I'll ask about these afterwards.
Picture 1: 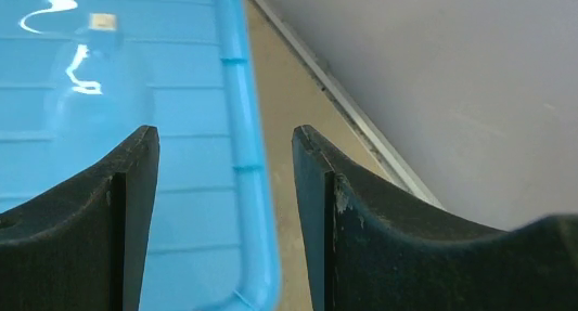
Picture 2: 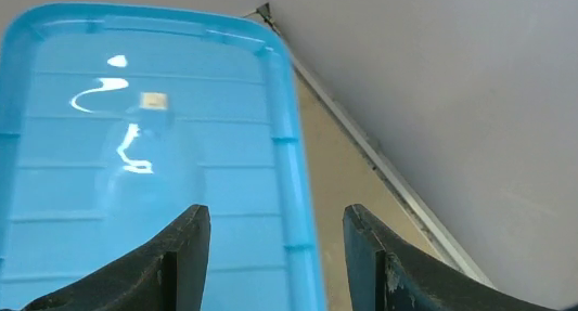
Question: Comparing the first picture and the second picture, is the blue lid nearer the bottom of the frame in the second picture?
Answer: Yes

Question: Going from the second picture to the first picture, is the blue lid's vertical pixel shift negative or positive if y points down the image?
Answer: Negative

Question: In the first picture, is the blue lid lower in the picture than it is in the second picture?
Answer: No

